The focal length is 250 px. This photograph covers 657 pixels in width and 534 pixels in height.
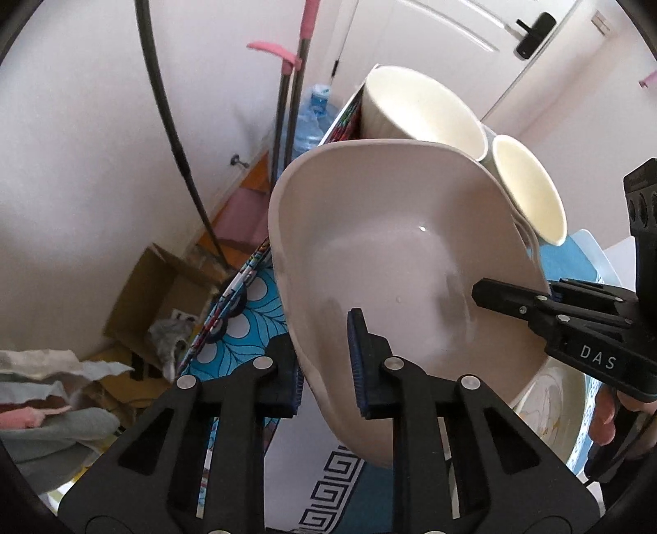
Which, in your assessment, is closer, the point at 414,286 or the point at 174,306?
the point at 414,286

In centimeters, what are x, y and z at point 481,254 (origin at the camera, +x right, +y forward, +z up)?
(11.7, 16.6, 0.3)

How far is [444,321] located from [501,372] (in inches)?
2.25

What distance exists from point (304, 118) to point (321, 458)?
0.80 m

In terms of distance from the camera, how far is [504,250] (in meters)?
0.15

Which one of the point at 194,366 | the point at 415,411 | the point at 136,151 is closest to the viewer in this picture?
the point at 415,411

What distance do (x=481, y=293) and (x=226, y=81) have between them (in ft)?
2.45

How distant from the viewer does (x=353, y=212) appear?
157 millimetres

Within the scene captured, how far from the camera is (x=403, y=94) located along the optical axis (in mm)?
199

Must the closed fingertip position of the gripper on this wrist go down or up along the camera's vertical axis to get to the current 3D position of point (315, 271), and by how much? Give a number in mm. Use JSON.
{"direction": "up", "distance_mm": 27}

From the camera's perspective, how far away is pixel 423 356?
0.490 ft

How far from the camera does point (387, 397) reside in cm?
6.5

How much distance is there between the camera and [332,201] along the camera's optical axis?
0.469 feet

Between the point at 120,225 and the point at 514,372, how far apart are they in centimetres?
74.8

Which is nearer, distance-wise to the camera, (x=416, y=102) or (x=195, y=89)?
(x=416, y=102)

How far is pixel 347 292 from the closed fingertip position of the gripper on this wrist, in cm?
3.3

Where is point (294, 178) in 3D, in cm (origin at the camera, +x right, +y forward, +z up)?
(-1.4, 10.9, 3.6)

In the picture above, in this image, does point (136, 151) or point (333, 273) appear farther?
point (136, 151)

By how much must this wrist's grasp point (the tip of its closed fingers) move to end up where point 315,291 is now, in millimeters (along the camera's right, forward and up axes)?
(-5, 17, 16)

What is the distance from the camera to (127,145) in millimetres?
374

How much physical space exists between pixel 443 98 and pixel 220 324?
0.28 metres

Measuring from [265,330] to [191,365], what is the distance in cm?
5.3

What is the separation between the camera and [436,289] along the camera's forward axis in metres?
0.17

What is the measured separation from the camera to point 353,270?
6.38 inches

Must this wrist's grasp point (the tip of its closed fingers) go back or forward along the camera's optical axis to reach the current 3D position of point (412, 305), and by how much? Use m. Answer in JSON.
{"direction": "forward", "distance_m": 0.032}

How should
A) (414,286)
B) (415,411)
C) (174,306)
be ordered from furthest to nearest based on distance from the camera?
(174,306)
(414,286)
(415,411)

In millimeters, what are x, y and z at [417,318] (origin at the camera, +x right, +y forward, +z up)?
(62, 160, -40)
